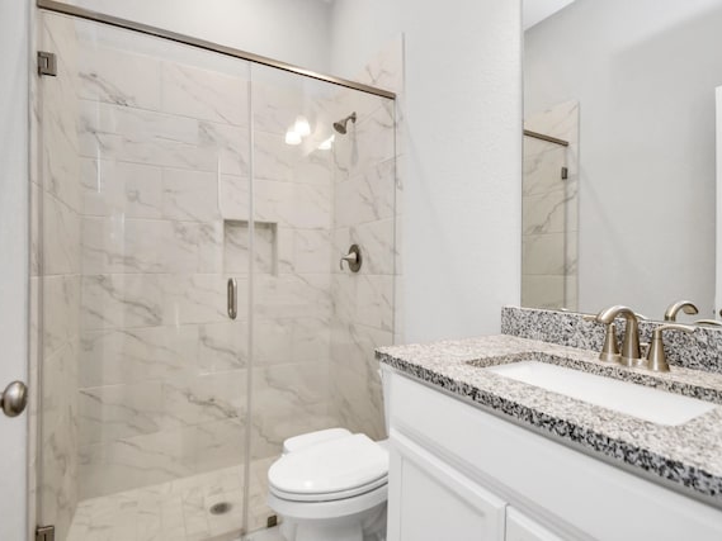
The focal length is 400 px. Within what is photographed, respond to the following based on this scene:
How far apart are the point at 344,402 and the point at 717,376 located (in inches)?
61.6

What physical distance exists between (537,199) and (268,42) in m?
2.01

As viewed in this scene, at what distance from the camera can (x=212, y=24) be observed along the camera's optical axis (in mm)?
2301

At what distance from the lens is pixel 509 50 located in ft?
4.33

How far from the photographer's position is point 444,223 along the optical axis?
1.58 metres

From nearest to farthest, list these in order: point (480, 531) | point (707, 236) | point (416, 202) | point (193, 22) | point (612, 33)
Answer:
point (480, 531) → point (707, 236) → point (612, 33) → point (416, 202) → point (193, 22)

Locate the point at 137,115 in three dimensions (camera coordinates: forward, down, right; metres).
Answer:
(1.74, -0.68, -0.98)

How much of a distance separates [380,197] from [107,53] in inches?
51.3

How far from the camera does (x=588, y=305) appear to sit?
1.12 metres

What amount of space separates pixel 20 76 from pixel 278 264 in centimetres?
111

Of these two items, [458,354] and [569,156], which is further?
[569,156]

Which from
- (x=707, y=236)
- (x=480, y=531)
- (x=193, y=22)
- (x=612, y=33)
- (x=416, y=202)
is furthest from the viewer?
(x=193, y=22)

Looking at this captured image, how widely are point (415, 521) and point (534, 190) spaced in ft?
3.33

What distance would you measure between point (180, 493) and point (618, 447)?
1959 mm

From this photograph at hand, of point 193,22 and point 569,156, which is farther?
point 193,22

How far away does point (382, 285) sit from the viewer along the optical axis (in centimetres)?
190

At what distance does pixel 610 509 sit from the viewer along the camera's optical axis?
0.53 meters

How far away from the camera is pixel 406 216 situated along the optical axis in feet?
5.87

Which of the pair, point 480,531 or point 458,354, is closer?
point 480,531

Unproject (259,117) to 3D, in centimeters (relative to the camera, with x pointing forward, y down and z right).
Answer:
(184, -71, -47)

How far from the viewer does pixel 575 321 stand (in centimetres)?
111

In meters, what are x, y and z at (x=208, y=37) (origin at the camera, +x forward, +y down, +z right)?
(2.29, -1.34, -0.88)

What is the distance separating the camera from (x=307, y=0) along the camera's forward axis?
2565mm
